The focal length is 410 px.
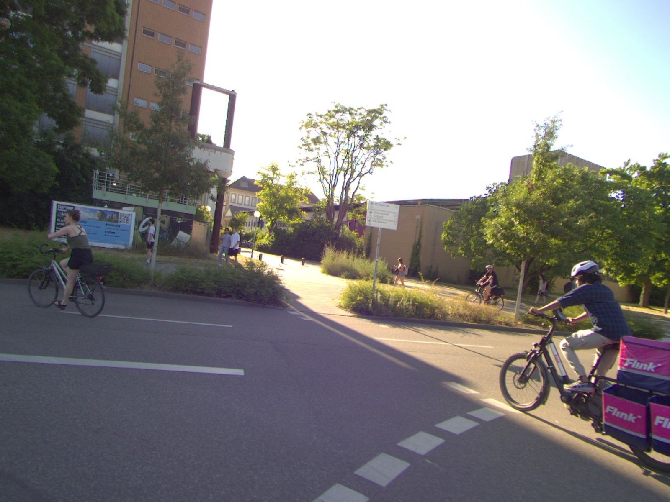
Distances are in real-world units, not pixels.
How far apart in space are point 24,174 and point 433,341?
65.9 ft

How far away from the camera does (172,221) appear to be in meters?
21.0

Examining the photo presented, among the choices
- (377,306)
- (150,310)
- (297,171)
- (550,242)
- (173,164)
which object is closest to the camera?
(150,310)

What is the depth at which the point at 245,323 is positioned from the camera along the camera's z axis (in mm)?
8511

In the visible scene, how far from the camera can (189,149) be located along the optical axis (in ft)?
34.7

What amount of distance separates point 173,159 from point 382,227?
6.23m

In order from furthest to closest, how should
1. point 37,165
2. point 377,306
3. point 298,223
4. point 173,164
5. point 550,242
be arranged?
1. point 298,223
2. point 37,165
3. point 550,242
4. point 377,306
5. point 173,164

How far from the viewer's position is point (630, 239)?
20.0 metres

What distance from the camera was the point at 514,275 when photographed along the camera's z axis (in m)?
38.6

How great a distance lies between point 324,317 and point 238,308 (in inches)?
89.2

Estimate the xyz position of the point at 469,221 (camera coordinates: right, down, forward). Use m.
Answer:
(7.85, -1.62, 24.32)

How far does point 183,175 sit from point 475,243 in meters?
17.3

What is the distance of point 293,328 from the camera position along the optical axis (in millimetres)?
8722

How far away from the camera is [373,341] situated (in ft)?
27.9

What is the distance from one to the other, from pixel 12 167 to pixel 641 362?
77.6ft

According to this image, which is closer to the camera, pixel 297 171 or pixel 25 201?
pixel 25 201

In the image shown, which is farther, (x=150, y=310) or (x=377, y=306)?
(x=377, y=306)

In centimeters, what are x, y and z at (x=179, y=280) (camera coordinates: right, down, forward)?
(-412, 77, 1084)

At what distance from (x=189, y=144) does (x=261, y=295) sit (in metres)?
4.32

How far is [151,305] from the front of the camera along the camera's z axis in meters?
9.29

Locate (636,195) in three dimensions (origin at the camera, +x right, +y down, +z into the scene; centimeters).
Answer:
(1524, -269, 2128)

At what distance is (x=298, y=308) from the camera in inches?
470

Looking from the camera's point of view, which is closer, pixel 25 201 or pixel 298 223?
pixel 25 201
